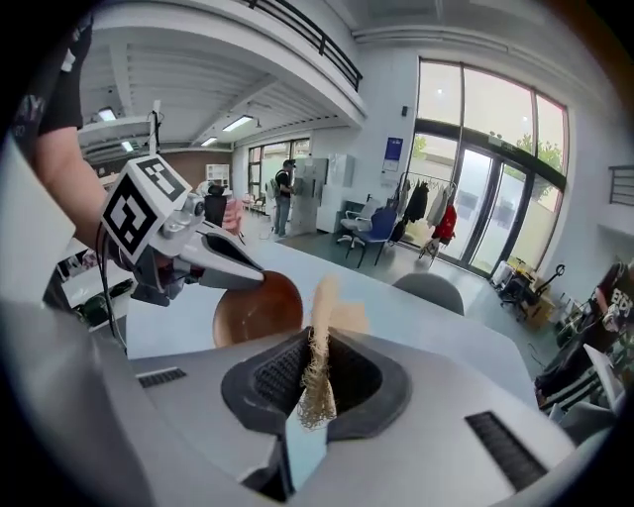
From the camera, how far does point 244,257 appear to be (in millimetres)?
188

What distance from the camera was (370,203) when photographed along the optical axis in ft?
8.684

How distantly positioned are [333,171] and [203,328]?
336.9cm

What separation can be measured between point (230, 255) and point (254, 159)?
5913 millimetres

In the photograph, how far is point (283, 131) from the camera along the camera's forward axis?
338.3 centimetres

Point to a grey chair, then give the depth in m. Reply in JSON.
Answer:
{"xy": [430, 286], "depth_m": 0.460}

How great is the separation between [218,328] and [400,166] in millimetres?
3402

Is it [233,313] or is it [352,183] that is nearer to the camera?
[233,313]

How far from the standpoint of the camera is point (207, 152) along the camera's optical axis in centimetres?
389.2

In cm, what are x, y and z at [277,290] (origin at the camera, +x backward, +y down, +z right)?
(-18.6, 4.6, -5.4)

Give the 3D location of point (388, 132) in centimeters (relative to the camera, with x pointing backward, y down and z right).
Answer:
(-233.0, -245.7, 137.9)

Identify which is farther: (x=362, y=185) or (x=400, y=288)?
(x=362, y=185)

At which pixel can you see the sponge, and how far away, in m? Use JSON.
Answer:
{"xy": [319, 381], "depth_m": 0.080}

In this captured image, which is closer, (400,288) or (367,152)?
(400,288)

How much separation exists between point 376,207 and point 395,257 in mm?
980

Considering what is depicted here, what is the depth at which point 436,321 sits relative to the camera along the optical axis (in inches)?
14.14

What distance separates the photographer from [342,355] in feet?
0.260

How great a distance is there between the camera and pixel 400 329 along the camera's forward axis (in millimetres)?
336

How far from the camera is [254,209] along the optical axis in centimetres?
463.6
